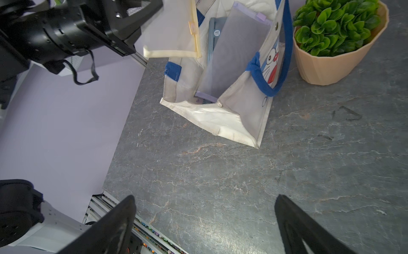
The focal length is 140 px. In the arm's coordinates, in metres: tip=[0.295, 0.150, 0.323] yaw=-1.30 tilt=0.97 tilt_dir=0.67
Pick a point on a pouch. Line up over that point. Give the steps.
Pouch: at (172, 33)
Going straight down, the gripper lands at: (268, 194)
Offset right in the picture ≈ -0.065 m
Offset up in the picture ≈ 0.209 m
Picture right, in the arm's axes = (cos(yaw), sin(yaw)) = (cos(-1.30), sin(-1.30)) = (0.267, -0.964)
Picture up, in the arm's axes = (-sin(yaw), cos(yaw)) = (0.964, 0.267)
Move = offset right · picture right + offset up · picture up = -0.065 · (0.267, -0.964) + 0.209 · (0.964, 0.267) = (0.184, 0.118) m
Target = tip + move = (0.295, 0.150) + (0.184, 0.118) = (0.479, 0.268) m
Length of the move = √(0.184² + 0.118²) = 0.219 m
Lined up before moving (within 0.02 m)? 0.219 ≥ 0.02, so no
